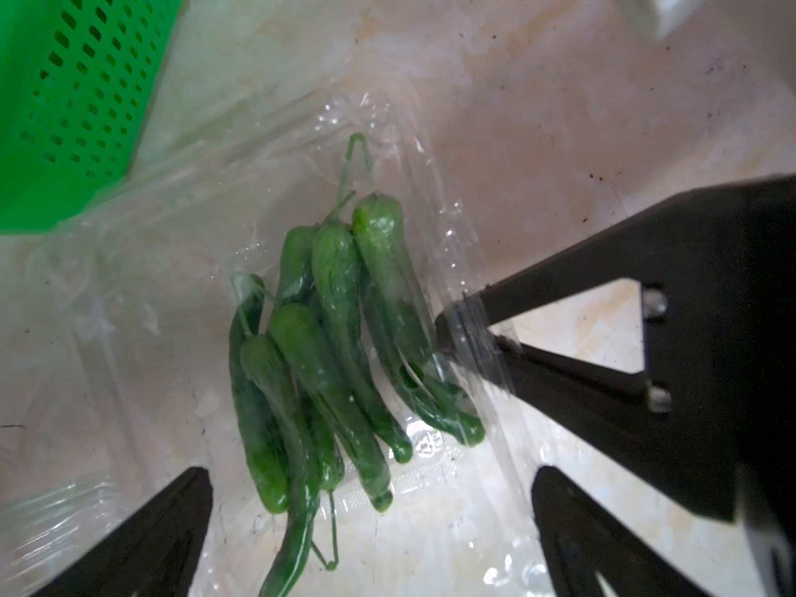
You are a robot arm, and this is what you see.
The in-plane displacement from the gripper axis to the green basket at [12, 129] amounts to 5 in to the left and 3 in up.
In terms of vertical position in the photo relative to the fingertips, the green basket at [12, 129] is further up.
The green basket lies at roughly 5 in from the camera.
